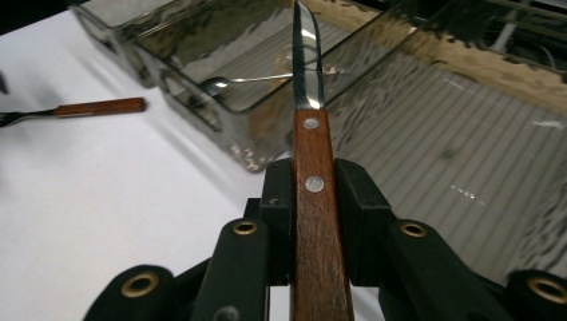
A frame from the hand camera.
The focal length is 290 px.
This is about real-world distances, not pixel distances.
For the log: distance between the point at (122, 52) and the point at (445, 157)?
0.337 metres
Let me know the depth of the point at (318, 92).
0.131 metres
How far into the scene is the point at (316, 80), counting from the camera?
0.135 metres
